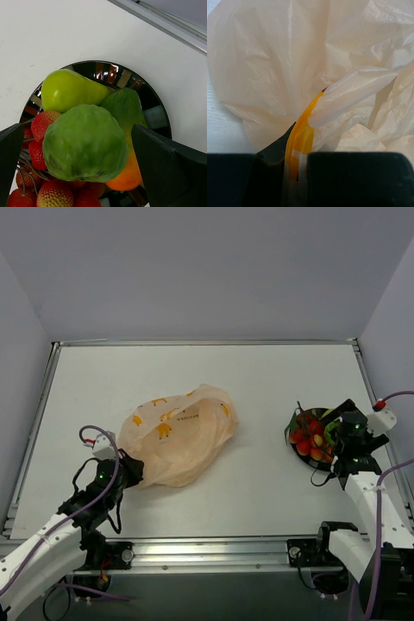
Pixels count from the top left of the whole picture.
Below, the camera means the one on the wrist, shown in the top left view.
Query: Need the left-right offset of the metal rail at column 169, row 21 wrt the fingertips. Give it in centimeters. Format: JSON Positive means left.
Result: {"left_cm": -14}
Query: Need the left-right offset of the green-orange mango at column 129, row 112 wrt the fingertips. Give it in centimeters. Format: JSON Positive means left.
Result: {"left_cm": -6}
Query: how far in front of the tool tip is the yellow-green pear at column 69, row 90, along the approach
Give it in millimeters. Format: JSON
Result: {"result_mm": 65}
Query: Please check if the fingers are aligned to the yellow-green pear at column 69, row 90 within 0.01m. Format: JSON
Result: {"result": false}
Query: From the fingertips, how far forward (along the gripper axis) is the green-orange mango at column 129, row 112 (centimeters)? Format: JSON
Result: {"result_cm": 4}
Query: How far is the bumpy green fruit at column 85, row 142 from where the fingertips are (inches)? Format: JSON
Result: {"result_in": 1}
